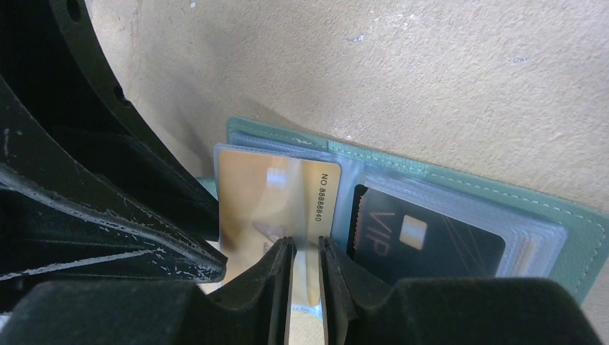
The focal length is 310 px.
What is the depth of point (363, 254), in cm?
12.6
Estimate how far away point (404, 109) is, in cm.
11.9
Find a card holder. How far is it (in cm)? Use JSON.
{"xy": [565, 246], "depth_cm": 9.9}
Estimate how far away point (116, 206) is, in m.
0.105
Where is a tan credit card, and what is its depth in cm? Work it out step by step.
Position in the image: (278, 190)
Endpoints: (220, 221), (328, 235)
Size in pixels = √((328 - 220)² + (235 - 221)²) = 109 px
True size ≈ 5.4 cm
Distance from the camera = focal length · true size / size in pixels = 310 · 5.4 / 109 = 15.4 cm
